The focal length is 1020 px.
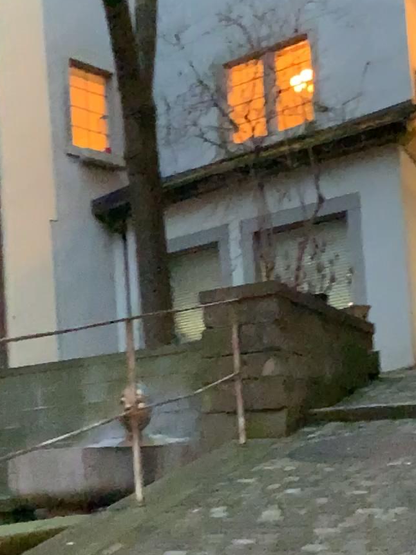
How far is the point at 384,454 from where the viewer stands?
4.56m

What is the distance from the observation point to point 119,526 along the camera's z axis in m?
3.86

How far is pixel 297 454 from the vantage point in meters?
4.78

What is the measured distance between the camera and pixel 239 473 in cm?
454
